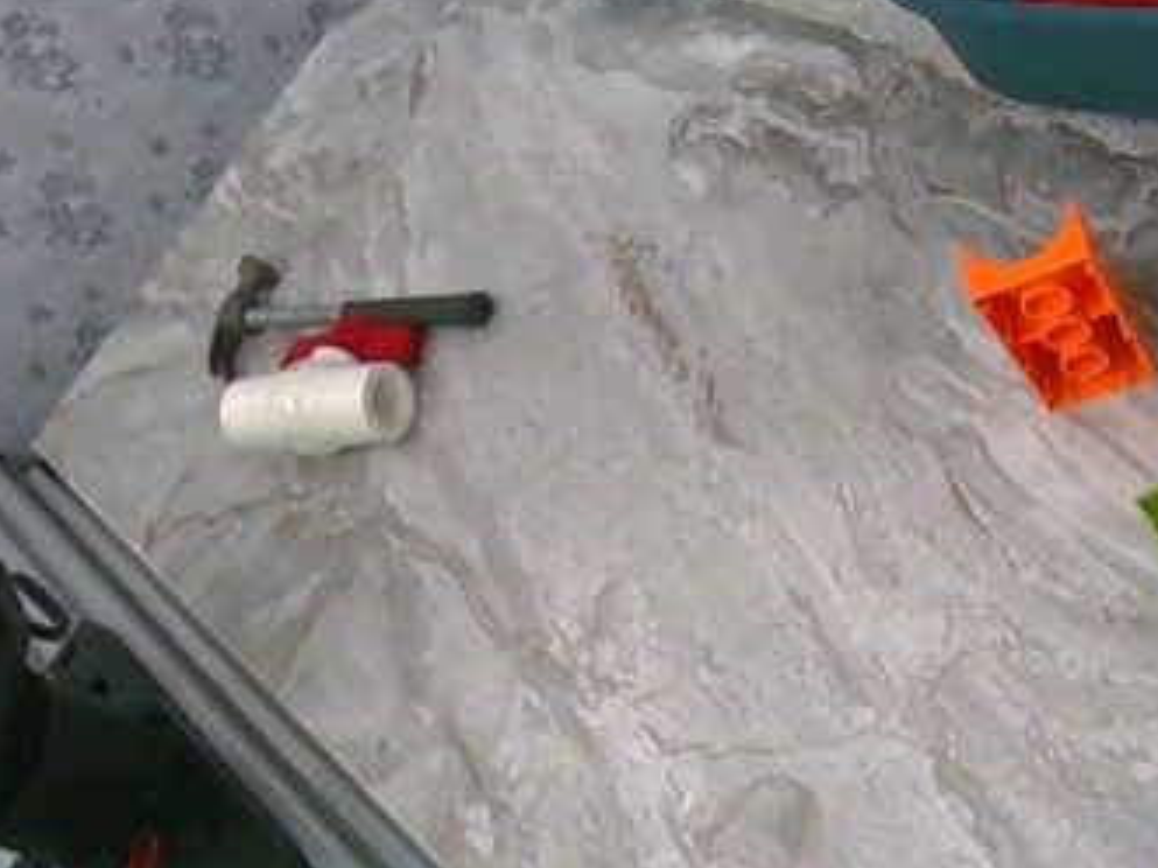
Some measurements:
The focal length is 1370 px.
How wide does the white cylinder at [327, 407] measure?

3.9cm.

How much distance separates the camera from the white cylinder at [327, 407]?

53.4cm.

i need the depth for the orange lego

35.0cm.

